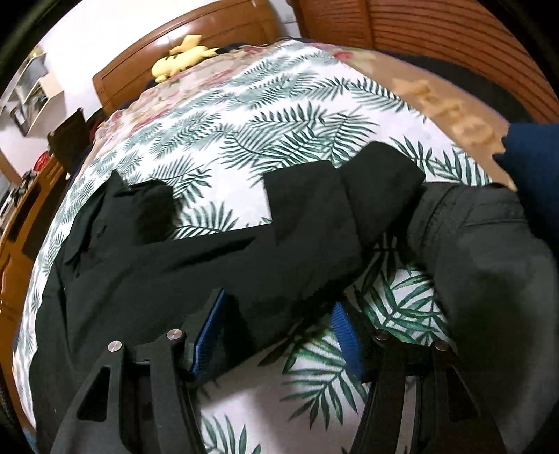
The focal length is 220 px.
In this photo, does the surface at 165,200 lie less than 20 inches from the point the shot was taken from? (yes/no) Yes.
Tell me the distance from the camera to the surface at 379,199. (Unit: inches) 4.6
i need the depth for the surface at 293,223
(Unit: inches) 5.0
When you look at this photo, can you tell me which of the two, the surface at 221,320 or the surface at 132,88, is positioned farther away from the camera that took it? surface at 132,88
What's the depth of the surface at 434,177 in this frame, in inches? 5.8
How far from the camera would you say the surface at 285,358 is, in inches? 4.7
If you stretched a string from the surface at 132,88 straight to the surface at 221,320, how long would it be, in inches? 69.0
